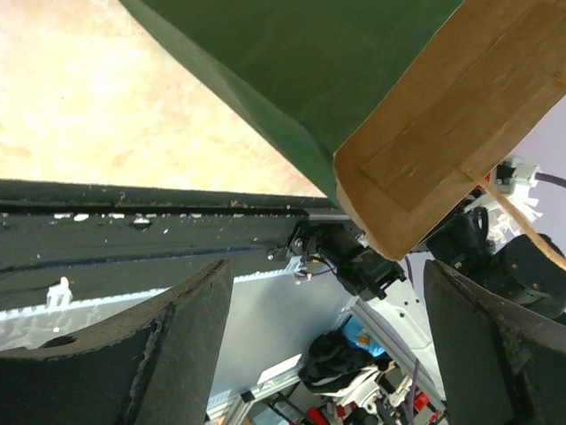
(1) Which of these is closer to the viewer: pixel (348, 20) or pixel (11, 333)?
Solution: pixel (348, 20)
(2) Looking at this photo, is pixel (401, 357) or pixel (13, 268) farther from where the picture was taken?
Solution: pixel (401, 357)
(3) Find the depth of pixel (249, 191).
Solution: 51.1cm
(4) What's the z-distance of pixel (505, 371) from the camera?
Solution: 7.3cm
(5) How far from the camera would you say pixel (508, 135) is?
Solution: 19.0cm
